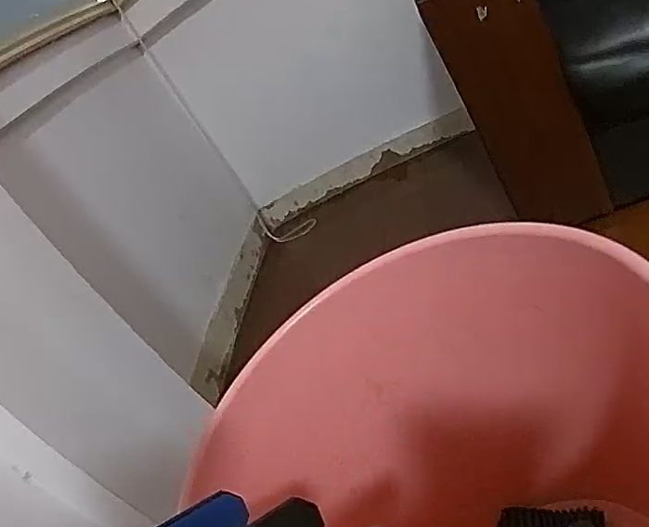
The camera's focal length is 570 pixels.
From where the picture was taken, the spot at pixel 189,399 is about 97 centimetres away.
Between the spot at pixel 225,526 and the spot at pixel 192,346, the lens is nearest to the spot at pixel 225,526.
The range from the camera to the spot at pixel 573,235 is 22 centimetres.
